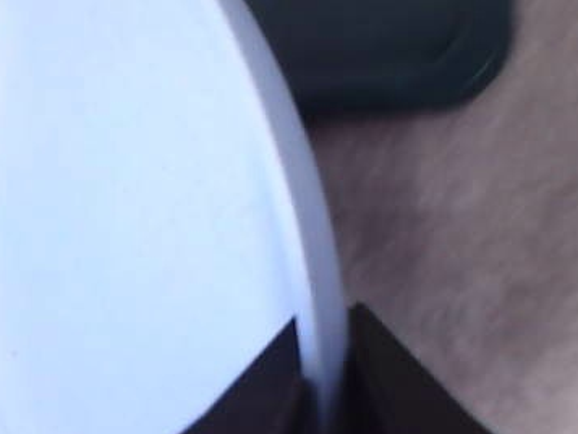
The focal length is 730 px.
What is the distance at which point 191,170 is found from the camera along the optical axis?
5.70 inches

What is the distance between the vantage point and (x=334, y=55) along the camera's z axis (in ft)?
0.733

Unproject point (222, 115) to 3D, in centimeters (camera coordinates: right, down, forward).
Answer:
(-1.2, -1.8, 13.3)

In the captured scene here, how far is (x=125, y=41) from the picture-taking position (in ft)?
0.499

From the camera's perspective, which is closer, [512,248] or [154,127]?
[154,127]

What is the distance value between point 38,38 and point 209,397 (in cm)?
9.5

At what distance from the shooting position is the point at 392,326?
0.209 m

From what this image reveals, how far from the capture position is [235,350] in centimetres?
14.3

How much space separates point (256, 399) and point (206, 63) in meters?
0.065

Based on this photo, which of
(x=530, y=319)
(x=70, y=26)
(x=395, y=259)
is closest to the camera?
(x=70, y=26)

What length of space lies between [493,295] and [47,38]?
0.130 meters

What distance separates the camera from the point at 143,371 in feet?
0.567

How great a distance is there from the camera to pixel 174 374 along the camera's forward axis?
162 millimetres

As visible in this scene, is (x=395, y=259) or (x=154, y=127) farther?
(x=395, y=259)

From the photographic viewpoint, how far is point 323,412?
0.098 metres

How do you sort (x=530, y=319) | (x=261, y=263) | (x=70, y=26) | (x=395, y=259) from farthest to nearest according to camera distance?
(x=395, y=259), (x=530, y=319), (x=70, y=26), (x=261, y=263)

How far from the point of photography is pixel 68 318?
0.196 m

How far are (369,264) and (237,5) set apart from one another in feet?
0.419

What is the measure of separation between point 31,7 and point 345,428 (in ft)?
0.420

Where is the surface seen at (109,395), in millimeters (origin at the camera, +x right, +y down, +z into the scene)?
(-43, 43, 186)

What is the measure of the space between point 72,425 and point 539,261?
5.09 inches

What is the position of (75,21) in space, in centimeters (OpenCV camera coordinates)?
(-4.8, -4.4, 16.4)
